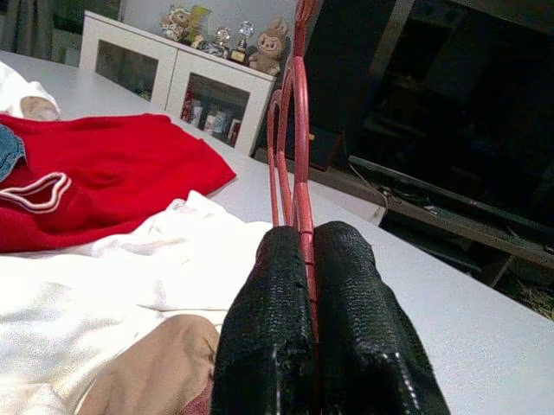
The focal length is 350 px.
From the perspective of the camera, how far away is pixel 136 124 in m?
0.572

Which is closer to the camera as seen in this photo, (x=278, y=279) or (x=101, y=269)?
(x=278, y=279)

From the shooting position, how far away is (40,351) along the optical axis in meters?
0.184

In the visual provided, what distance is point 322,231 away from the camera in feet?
0.302

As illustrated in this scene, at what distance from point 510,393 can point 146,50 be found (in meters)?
1.432

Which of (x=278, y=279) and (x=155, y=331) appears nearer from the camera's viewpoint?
(x=278, y=279)

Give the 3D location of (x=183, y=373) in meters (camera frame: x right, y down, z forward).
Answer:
(-0.049, 0.088, 0.181)

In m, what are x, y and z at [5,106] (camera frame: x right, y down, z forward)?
(-0.416, -0.148, 0.535)

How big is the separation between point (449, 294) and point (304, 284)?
1.643 feet

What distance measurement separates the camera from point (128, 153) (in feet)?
1.633

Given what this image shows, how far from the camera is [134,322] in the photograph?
9.06 inches

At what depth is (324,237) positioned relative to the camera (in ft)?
0.292

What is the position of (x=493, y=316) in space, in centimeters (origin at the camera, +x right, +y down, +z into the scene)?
(29.7, 15.5, 47.5)

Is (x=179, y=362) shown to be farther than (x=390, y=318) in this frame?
Yes

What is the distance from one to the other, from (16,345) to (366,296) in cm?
20.0

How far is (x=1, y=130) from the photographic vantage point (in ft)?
1.263

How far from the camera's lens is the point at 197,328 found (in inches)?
8.57

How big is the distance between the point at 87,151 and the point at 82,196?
0.200 metres

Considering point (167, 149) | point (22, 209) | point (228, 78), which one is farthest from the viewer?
point (228, 78)

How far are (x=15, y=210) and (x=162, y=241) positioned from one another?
0.126 m

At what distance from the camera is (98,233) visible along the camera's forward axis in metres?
0.306

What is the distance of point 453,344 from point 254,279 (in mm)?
382

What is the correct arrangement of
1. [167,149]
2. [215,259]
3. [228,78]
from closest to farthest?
[215,259]
[167,149]
[228,78]
